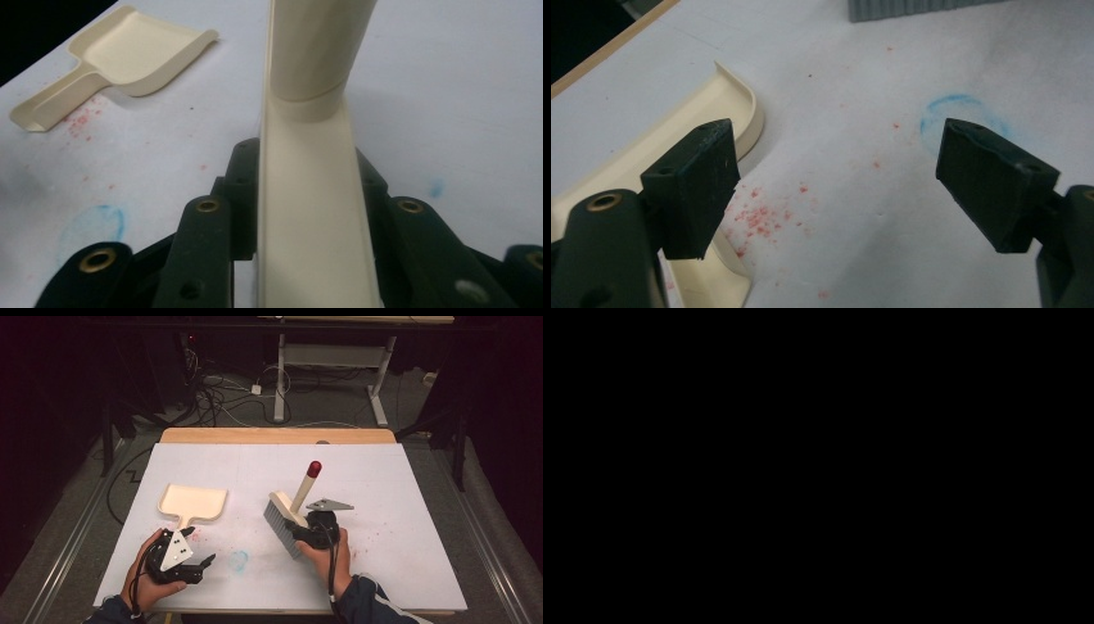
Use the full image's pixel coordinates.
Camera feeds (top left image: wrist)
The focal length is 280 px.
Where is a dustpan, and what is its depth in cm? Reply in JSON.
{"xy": [135, 54], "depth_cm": 30.3}
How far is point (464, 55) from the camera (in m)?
0.19
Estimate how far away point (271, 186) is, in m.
0.08
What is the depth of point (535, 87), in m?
0.16
